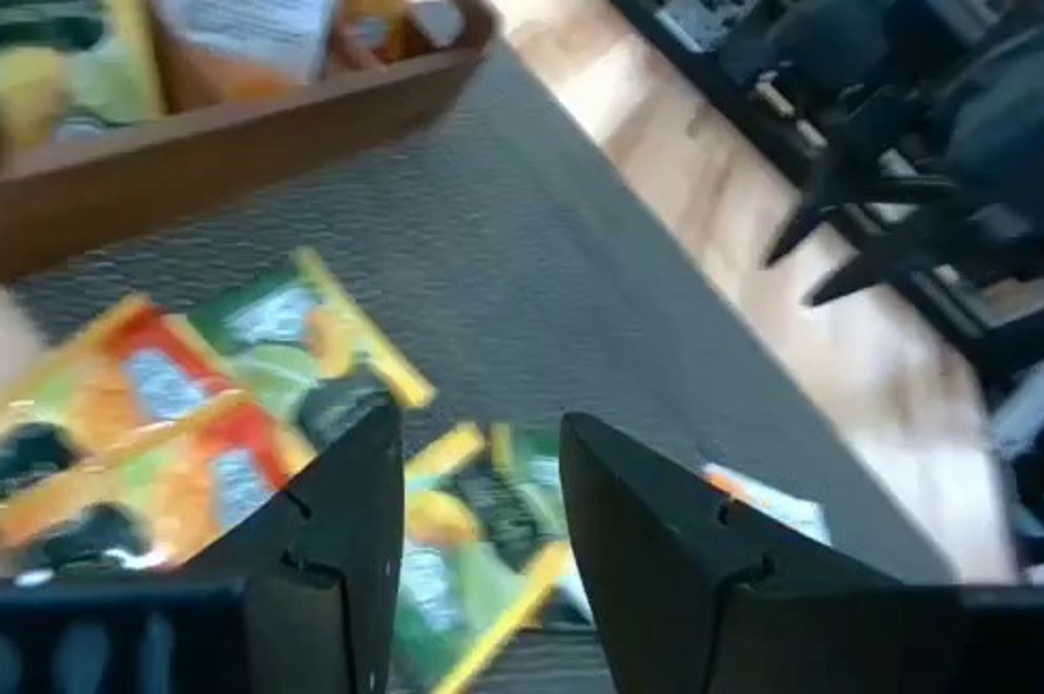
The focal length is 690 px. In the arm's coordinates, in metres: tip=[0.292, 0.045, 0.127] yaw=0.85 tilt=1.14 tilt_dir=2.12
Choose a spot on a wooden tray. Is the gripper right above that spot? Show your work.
Wooden tray: pixel (77, 195)
Spot straight below the gripper: (227, 629)
Gap right in the image ≈ -0.077 m
Gap up in the image ≈ 0.096 m
Image right, in the arm's axes = (cos(yaw), sin(yaw)) = (cos(0.85), sin(0.85)) = (0.660, 0.751)
Image up, in the arm's axes = (-sin(yaw), cos(yaw)) = (-0.751, 0.660)
Move = gap right * image right + gap up * image up = -0.077 * (0.660, 0.751) + 0.096 * (-0.751, 0.660) = (-0.123, 0.006) m
New position = tip + move = (0.292, 0.045) + (-0.123, 0.006) = (0.169, 0.051) m
Distance to move = sqrt((-0.123)^2 + 0.006^2) = 0.123 m
Lined up (within 0.02 m)? 0.123 >= 0.02, so no
